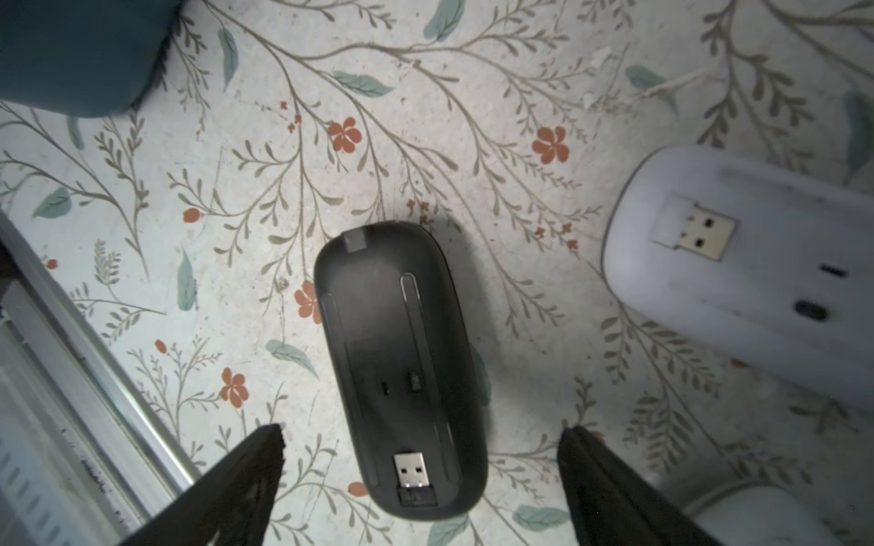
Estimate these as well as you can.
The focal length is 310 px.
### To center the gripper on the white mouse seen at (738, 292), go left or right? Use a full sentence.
Measured against the claw, the white mouse seen at (738, 292) lies right.

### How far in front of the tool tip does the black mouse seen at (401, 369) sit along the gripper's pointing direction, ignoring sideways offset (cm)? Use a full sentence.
The fingertips would draw even with the black mouse seen at (401, 369) after a forward move of 1.9 centimeters.

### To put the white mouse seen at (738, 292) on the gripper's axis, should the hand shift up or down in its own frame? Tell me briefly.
Move the gripper up.

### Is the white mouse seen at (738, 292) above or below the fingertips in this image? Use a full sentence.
In the image, the white mouse seen at (738, 292) is above the fingertips.

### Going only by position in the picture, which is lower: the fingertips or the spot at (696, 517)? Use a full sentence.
In the picture, the spot at (696, 517) appears lower than the fingertips.

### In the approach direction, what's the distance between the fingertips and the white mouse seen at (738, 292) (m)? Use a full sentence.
Counting only the direction the gripper points, the white mouse seen at (738, 292) is ahead of the jaw tips by 0.015 meters.

